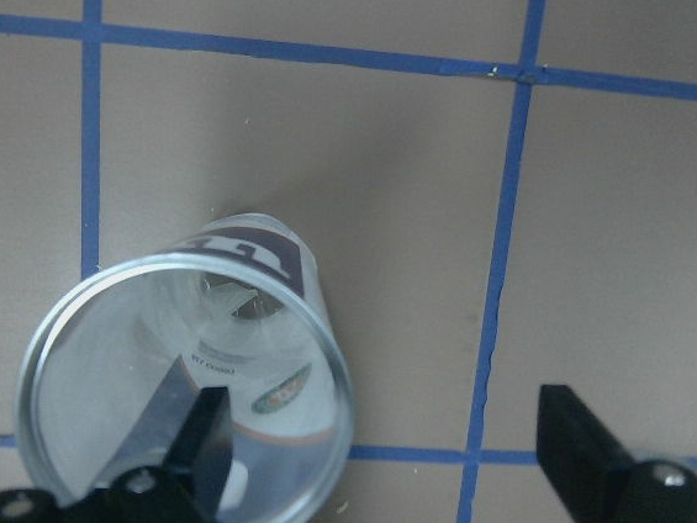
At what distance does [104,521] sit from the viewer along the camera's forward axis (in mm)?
96

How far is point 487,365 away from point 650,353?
0.107m

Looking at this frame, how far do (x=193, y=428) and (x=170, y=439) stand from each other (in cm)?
6.7

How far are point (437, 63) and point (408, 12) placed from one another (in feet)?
0.104

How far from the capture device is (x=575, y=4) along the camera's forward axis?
0.332 meters

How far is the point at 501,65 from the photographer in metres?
0.333

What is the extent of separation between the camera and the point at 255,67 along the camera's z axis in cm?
32.1

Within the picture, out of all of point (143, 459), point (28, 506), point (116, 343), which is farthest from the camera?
point (116, 343)

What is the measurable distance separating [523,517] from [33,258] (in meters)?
0.344

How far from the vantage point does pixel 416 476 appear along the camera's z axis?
36.8 cm

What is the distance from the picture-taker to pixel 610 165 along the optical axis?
0.349 metres

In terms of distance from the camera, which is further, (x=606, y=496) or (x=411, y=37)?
(x=411, y=37)

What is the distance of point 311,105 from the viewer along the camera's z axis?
1.072ft

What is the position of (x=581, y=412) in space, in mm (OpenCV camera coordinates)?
(53, 34, 131)

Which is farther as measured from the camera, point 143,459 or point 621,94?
point 621,94

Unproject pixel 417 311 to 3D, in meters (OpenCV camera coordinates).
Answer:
(0.042, 0.030, 0.351)

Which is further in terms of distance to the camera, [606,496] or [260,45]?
[260,45]

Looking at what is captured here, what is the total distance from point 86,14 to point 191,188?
0.106 m

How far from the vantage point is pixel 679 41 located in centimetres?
34.1

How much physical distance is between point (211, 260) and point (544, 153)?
0.829 feet

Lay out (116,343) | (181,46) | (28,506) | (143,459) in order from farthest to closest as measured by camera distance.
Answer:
(181,46) → (116,343) → (143,459) → (28,506)

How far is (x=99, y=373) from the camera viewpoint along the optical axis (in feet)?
0.608

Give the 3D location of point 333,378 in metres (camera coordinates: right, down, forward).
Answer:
(-0.004, 0.034, 0.169)
